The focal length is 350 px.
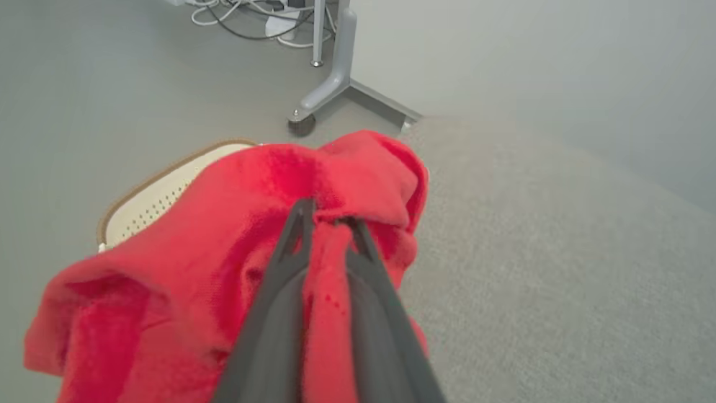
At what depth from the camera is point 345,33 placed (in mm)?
798

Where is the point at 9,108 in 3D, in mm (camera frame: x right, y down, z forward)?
(-925, -246, 829)

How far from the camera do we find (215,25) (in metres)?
1.113

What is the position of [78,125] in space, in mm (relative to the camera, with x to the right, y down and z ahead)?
(-703, -190, 816)

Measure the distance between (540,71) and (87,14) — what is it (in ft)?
4.655

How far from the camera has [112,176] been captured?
29.18 inches

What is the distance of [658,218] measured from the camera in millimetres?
339

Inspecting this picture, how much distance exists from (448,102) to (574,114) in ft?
0.782

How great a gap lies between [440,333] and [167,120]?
857mm

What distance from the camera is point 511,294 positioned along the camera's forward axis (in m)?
0.274

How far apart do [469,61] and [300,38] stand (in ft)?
2.078

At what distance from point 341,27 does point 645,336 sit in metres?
0.760

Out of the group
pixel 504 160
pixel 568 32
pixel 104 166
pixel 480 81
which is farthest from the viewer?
pixel 104 166

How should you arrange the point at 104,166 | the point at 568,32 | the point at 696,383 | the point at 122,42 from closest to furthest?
the point at 696,383, the point at 568,32, the point at 104,166, the point at 122,42

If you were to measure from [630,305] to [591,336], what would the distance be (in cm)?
4.7

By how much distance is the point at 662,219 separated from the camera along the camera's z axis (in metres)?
0.339

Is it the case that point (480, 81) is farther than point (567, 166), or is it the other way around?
point (480, 81)

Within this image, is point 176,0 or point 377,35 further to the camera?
point 176,0

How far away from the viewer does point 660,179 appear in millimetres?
611

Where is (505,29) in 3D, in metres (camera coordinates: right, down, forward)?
(0.250, -0.293, 0.602)

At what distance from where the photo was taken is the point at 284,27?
109.4 cm

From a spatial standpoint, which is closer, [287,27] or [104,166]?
[104,166]

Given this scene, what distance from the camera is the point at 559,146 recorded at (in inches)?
15.61
